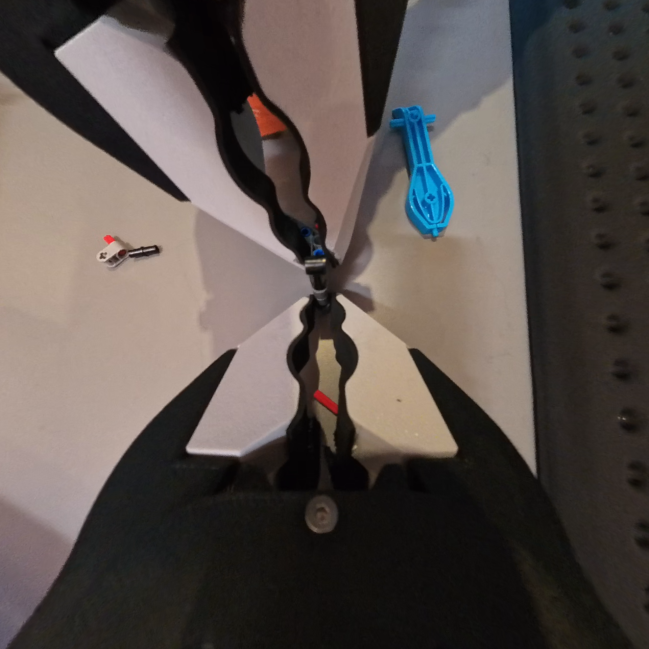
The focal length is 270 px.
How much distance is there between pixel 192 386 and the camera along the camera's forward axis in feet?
0.263

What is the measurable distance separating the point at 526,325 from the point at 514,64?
0.615 feet

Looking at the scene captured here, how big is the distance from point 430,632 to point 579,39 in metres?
0.296

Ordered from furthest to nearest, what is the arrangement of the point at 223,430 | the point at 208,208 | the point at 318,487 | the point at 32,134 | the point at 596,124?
1. the point at 32,134
2. the point at 596,124
3. the point at 318,487
4. the point at 208,208
5. the point at 223,430

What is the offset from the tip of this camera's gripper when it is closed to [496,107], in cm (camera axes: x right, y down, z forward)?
(11.6, -13.1, 3.3)

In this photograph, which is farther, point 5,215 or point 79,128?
point 5,215

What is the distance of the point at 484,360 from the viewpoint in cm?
14.5

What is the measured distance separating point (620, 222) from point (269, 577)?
21.0 cm

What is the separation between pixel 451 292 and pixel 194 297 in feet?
0.486

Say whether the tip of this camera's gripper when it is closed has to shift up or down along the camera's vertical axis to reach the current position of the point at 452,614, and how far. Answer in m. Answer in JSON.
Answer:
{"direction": "down", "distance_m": 0.057}

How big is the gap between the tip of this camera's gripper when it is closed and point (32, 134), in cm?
23.9

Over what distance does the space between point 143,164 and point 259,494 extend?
0.305ft

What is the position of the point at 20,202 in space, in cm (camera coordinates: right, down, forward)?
(-19.8, -7.9, 17.7)

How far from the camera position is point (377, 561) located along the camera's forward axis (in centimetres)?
4.3

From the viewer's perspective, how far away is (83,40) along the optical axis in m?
0.057

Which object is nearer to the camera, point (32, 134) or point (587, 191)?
point (587, 191)

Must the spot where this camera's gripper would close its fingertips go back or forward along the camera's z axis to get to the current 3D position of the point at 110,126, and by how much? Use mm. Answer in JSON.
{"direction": "back", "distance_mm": 81}

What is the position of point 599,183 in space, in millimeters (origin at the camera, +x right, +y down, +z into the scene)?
(148, -76, 147)

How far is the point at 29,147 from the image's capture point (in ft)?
0.615

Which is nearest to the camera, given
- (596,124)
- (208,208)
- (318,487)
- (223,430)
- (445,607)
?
(445,607)

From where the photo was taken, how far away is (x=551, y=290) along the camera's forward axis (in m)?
0.141

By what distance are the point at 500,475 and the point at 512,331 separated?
114mm

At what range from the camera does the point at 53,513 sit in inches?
5.24

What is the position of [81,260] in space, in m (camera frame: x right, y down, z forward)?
(-0.148, -0.039, 0.166)

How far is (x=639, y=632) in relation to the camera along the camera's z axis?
101 millimetres

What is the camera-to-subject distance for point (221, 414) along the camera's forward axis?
72 millimetres

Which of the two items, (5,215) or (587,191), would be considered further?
(5,215)
